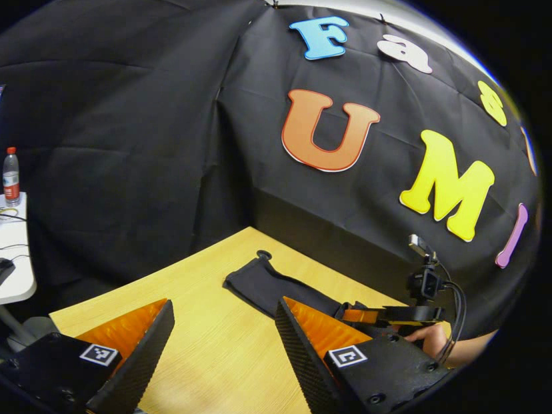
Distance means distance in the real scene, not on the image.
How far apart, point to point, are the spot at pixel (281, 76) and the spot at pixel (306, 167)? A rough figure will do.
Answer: about 16 in
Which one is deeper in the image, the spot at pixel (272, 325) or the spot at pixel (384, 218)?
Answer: the spot at pixel (384, 218)
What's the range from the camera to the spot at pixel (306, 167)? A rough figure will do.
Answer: about 28 in
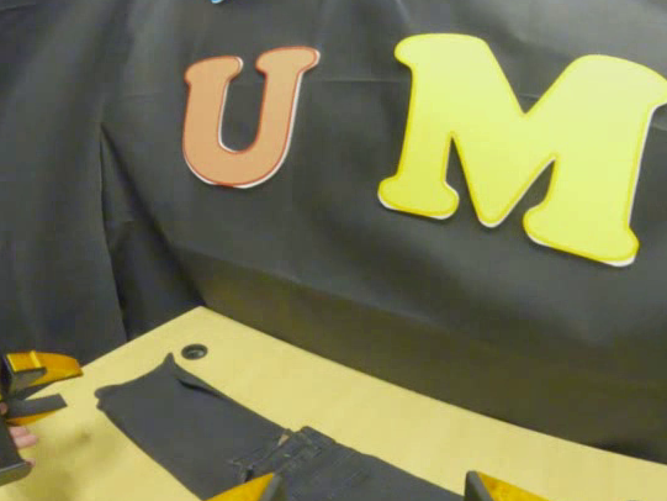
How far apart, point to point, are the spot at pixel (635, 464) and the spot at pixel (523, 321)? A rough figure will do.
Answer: about 15 in
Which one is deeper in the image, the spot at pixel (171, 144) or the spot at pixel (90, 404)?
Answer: the spot at pixel (171, 144)
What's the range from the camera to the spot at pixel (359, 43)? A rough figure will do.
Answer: about 20 in
